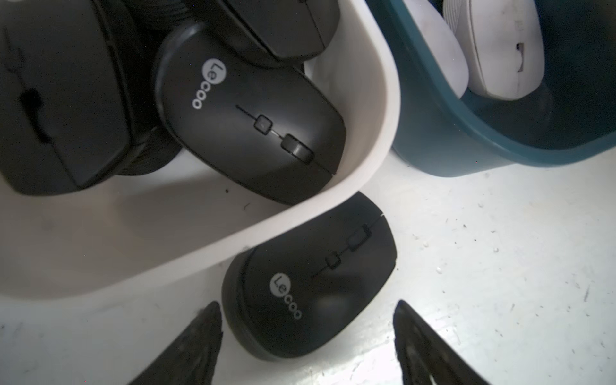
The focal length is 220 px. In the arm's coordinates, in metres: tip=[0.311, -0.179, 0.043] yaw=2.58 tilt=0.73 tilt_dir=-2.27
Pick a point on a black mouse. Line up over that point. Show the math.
Black mouse: at (298, 286)
Where the gripper would land: (306, 309)
Gap right in the picture: about -0.004 m
Gap up in the picture: about 0.010 m
Picture right, in the arm's axes = (cos(yaw), sin(yaw)) = (cos(2.58), sin(2.58)) = (-0.846, 0.533)
Picture up, in the arm's axes = (-sin(yaw), cos(yaw)) = (-0.533, -0.846)
Move = gap right * picture right + gap up * picture up = -0.004 * (-0.846, 0.533) + 0.010 * (-0.533, -0.846) = (-0.002, -0.011) m
Target = tip + move = (0.311, -0.179) + (-0.002, -0.011) = (0.309, -0.190) m
Length of the move = sqrt((-0.002)^2 + (-0.011)^2) = 0.011 m
Already lined up (within 0.02 m)? 0.011 < 0.02, so yes
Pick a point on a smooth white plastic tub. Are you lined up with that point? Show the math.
Smooth white plastic tub: at (144, 213)
Where the gripper would land: (306, 309)
Gap right in the picture: about -0.089 m
Gap up in the picture: about 0.043 m
Picture right, in the arm's axes = (cos(yaw), sin(yaw)) = (cos(2.58), sin(2.58)) = (-0.846, 0.533)
Picture up, in the arm's axes = (-sin(yaw), cos(yaw)) = (-0.533, -0.846)
Move = gap right * picture right + gap up * picture up = -0.089 * (-0.846, 0.533) + 0.043 * (-0.533, -0.846) = (0.052, -0.084) m
Target = tip + move = (0.311, -0.179) + (0.052, -0.084) = (0.363, -0.263) m
Length of the move = sqrt(0.052^2 + (-0.084)^2) = 0.099 m
Lined up (within 0.02 m)? 0.099 >= 0.02, so no
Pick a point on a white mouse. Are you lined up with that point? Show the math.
White mouse: at (495, 27)
Where the gripper would land: (306, 309)
Gap right in the picture: about 0.128 m
Gap up in the picture: about 0.159 m
Picture right, in the arm's axes = (cos(yaw), sin(yaw)) = (cos(2.58), sin(2.58)) = (-0.846, 0.533)
Picture up, in the arm's axes = (-sin(yaw), cos(yaw)) = (-0.533, -0.846)
Move = gap right * picture right + gap up * picture up = 0.128 * (-0.846, 0.533) + 0.159 * (-0.533, -0.846) = (-0.193, -0.066) m
Target = tip + move = (0.311, -0.179) + (-0.193, -0.066) = (0.118, -0.245) m
Length of the move = sqrt((-0.193)^2 + (-0.066)^2) = 0.204 m
Lined up (within 0.02 m)? 0.204 >= 0.02, so no
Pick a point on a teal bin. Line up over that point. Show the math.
Teal bin: at (471, 134)
Where the gripper would land: (306, 309)
Gap right in the picture: about 0.061 m
Gap up in the picture: about 0.065 m
Picture right, in the arm's axes = (cos(yaw), sin(yaw)) = (cos(2.58), sin(2.58)) = (-0.846, 0.533)
Picture up, in the arm's axes = (-sin(yaw), cos(yaw)) = (-0.533, -0.846)
Move = gap right * picture right + gap up * picture up = 0.061 * (-0.846, 0.533) + 0.065 * (-0.533, -0.846) = (-0.086, -0.022) m
Target = tip + move = (0.311, -0.179) + (-0.086, -0.022) = (0.225, -0.201) m
Length of the move = sqrt((-0.086)^2 + (-0.022)^2) = 0.089 m
Already lined up (within 0.02 m)? 0.089 >= 0.02, so no
